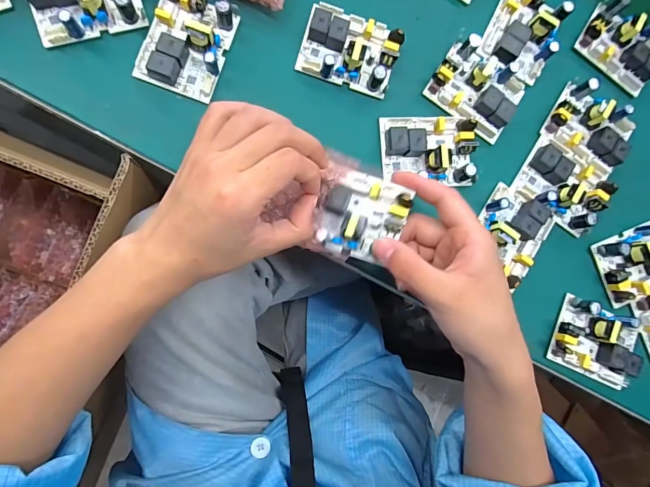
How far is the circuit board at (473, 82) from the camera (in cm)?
34.2
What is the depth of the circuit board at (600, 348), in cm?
33.9
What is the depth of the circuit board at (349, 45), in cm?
32.7
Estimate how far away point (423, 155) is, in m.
0.32
